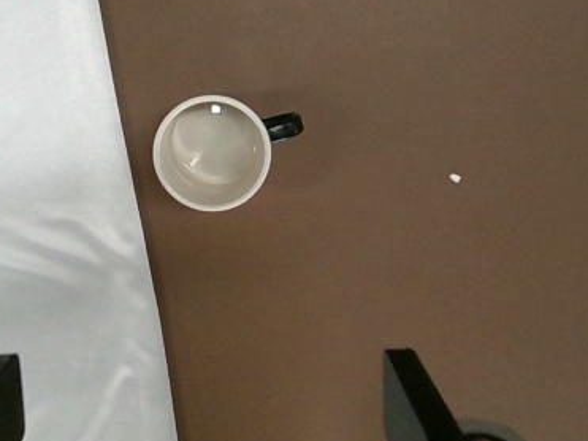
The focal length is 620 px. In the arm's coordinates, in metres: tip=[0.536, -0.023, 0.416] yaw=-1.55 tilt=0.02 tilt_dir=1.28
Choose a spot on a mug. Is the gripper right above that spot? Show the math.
Mug: pixel (211, 143)
Spot straight below the gripper: (238, 152)
Offset right in the picture ≈ -0.025 m
Offset up in the picture ≈ 0.010 m
Picture right, in the arm's axes = (cos(yaw), sin(yaw)) = (cos(-1.55), sin(-1.55)) = (0.021, -1.000)
Picture up, in the arm's axes = (-sin(yaw), cos(yaw)) = (1.000, 0.021)
Move = offset right × picture right + offset up × picture up = -0.025 × (0.021, -1.000) + 0.010 × (1.000, 0.021) = (0.009, 0.025) m
New position = tip + move = (0.536, -0.023) + (0.009, 0.025) = (0.545, 0.002) m
Distance to move = √(0.009² + 0.025²) = 0.027 m
Lined up (within 0.02 m)? 0.027 ≥ 0.02, so no
